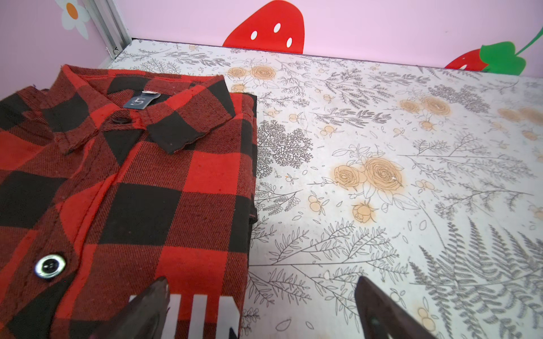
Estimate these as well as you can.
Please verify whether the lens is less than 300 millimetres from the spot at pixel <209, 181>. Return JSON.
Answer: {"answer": true}
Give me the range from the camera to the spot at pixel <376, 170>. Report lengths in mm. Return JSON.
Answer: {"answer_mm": 200}
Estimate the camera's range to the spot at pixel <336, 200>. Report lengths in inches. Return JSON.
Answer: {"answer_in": 7.1}
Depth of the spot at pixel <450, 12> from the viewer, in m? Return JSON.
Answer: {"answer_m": 0.311}
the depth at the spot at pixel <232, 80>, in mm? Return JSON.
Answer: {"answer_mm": 281}
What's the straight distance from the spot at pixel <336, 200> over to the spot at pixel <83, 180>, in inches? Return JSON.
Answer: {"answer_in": 7.8}
